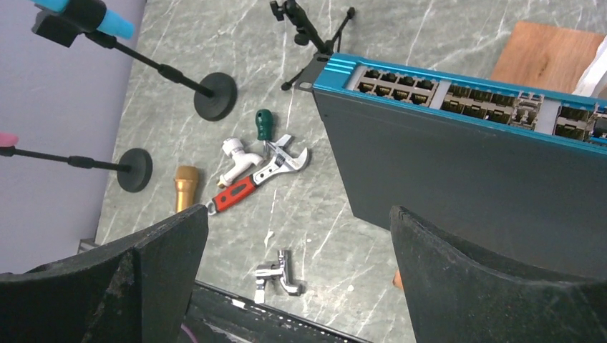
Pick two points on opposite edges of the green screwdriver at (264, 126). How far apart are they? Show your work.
Actual size ≈ 8.9 cm
Edges: (264, 109), (264, 155)
Size in pixels = 155 − 109 = 46 px
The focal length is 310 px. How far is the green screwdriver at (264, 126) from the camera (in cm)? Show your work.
Distance from the camera = focal length × actual size ÷ size in pixels = 310 × 8.9 ÷ 46 = 60.0 cm
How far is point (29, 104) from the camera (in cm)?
67.8
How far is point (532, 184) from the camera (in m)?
0.222
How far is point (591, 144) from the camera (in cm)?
17.6
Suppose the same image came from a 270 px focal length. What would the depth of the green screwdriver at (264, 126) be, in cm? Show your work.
Distance from the camera = focal length × actual size ÷ size in pixels = 270 × 8.9 ÷ 46 = 52.2 cm
